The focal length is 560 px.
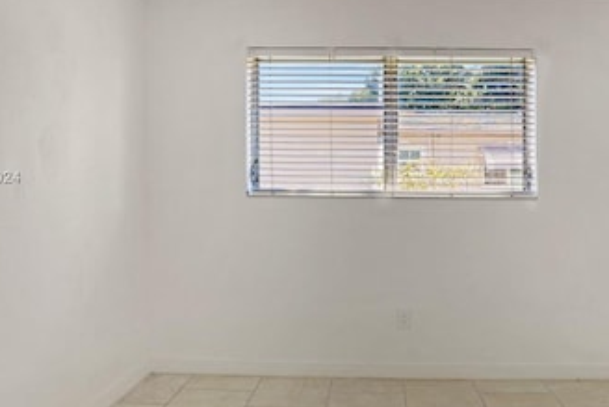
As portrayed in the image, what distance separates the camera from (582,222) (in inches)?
136

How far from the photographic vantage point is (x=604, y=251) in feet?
11.3

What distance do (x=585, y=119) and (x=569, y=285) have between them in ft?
3.56

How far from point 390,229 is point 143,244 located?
1616mm

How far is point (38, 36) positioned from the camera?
2.70 metres

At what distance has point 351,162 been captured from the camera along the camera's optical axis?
12.1ft

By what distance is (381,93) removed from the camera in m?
3.63

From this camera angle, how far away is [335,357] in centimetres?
372

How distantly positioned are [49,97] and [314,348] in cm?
215

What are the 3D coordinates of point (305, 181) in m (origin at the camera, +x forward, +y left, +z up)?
(3.73, -0.02, 0.15)

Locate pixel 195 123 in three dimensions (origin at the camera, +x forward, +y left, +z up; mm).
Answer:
(3798, 695, 535)

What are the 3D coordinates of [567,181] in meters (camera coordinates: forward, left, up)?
(3.44, -1.72, 0.15)

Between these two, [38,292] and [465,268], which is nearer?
[38,292]

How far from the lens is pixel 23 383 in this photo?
2638 millimetres

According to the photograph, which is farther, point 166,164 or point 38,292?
point 166,164

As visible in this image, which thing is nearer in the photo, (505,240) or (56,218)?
(56,218)

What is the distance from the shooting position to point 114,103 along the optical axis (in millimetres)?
3431

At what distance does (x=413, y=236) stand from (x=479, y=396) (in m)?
1.05

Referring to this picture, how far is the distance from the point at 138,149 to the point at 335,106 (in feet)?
4.24

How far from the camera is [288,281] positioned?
374cm

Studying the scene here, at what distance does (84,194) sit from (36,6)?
37.6 inches
